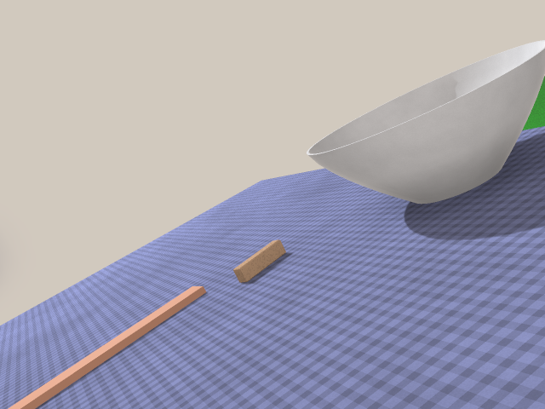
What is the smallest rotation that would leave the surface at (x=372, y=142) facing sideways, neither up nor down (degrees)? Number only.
22
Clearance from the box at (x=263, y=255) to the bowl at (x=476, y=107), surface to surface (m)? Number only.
0.082
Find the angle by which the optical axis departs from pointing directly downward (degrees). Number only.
81
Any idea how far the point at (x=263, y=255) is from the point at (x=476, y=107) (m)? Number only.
0.225
